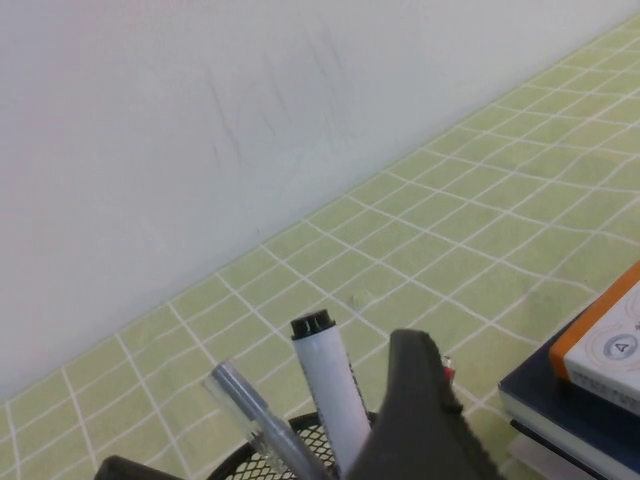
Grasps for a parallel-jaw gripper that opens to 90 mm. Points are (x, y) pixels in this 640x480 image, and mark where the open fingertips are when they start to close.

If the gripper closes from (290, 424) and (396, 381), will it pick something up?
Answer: Yes

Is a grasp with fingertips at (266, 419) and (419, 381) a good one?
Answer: Yes

